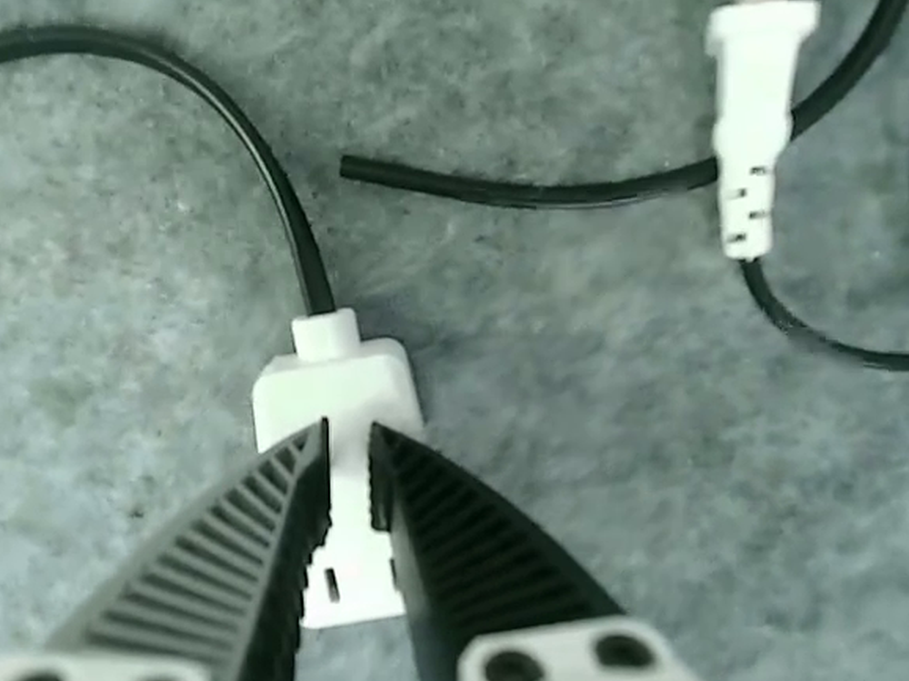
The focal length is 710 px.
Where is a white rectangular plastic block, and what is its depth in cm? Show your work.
Location: (356, 382)
Endpoints: (317, 316), (375, 619)
Apparent size = sqrt((375 - 317)^2 + (619 - 316)^2) = 309 px
True size: about 5.4 cm
Distance from the camera = focal length * true size / apparent size = 710 * 5.4 / 309 = 12.4 cm
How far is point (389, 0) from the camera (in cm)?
11.1
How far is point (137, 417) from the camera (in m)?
0.129
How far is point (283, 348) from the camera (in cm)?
12.5
